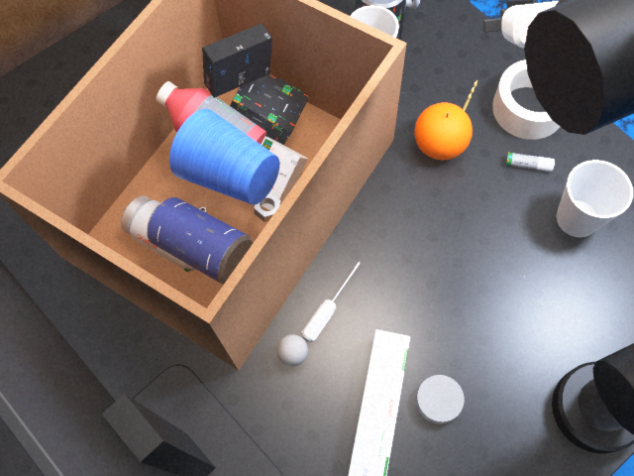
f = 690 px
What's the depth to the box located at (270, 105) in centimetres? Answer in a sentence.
I'd estimate 94 cm.

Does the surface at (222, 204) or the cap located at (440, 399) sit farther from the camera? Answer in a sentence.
The surface at (222, 204) is deeper.

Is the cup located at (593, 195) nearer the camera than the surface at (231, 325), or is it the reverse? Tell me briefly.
Going with the surface at (231, 325).

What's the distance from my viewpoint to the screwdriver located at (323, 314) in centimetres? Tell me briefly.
90 cm or so.

